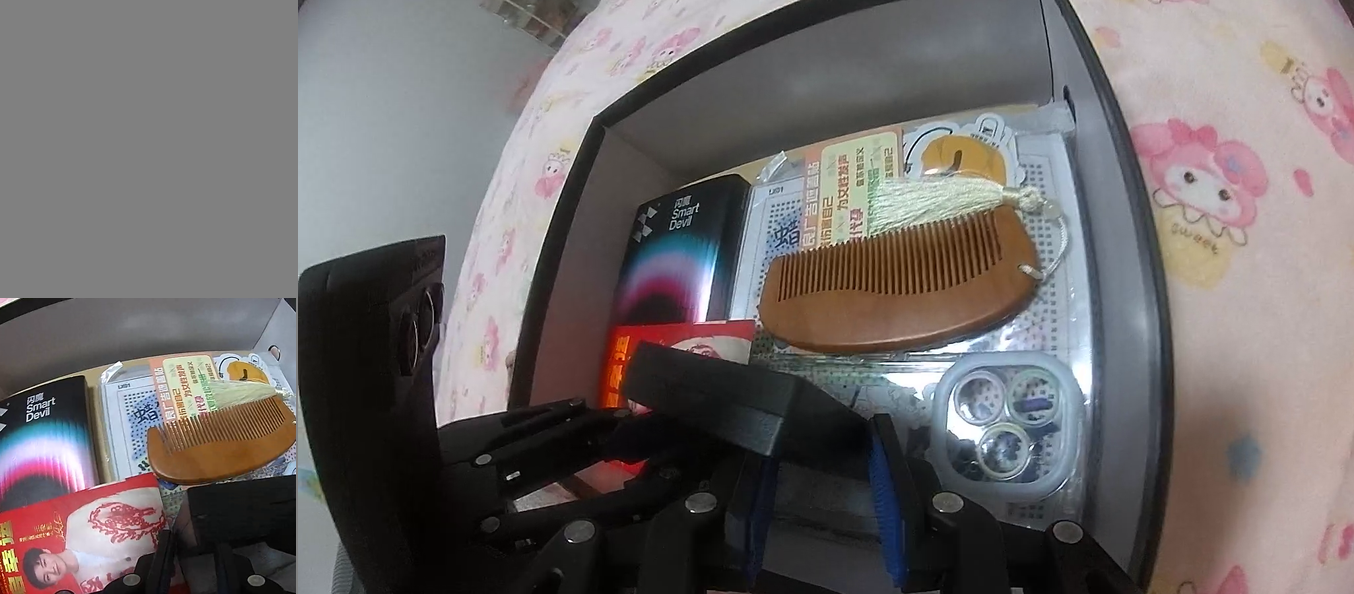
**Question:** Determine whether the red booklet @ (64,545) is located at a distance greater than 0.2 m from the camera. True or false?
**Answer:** False

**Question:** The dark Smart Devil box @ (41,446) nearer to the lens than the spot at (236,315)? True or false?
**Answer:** True

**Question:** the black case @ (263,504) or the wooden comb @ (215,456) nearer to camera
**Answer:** The black case

